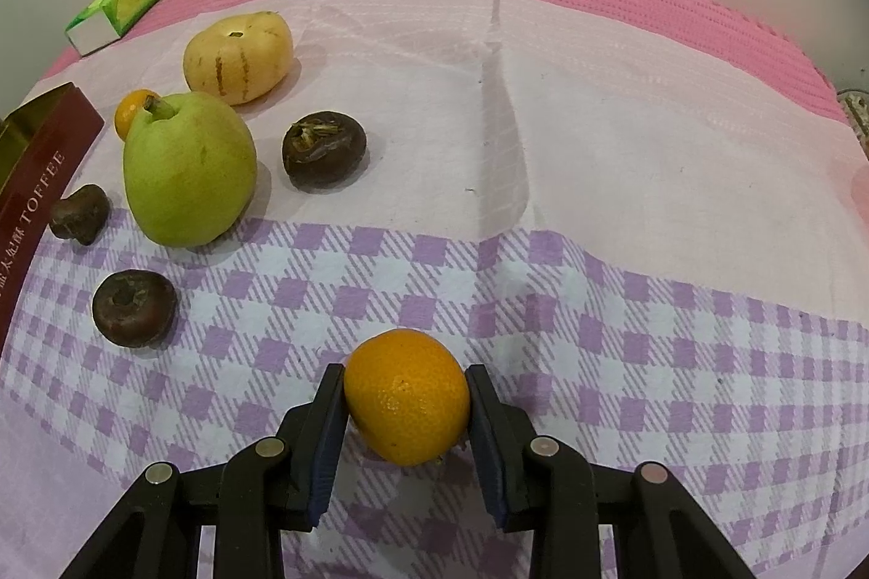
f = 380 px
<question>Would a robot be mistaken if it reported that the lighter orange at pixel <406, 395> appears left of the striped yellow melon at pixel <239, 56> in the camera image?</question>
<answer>Yes</answer>
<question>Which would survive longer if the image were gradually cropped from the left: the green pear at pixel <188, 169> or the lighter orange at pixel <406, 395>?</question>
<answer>The lighter orange</answer>
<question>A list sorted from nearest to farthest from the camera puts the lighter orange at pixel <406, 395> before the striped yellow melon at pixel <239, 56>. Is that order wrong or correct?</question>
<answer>Correct</answer>
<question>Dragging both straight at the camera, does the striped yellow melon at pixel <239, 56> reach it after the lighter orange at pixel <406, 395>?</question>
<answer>Yes</answer>
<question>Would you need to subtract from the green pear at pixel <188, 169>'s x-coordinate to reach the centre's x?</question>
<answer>No</answer>
